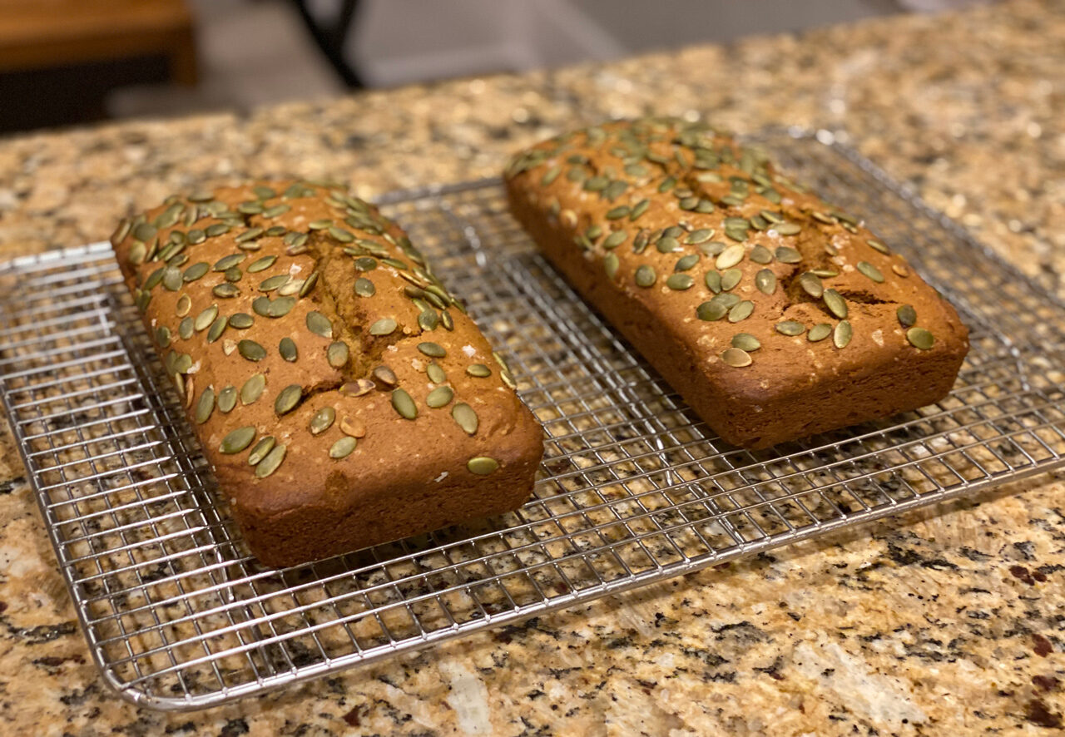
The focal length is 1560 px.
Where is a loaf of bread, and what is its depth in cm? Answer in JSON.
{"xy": [736, 279], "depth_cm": 61.6}
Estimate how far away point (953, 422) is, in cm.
63.1
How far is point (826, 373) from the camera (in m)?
0.594
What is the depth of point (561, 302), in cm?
69.2
